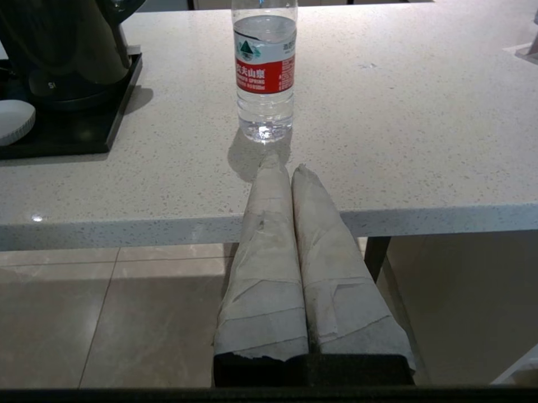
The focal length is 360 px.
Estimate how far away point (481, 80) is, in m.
0.466
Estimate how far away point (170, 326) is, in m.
1.193
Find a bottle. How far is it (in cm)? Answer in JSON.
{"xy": [263, 17], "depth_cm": 31.1}
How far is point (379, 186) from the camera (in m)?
0.325
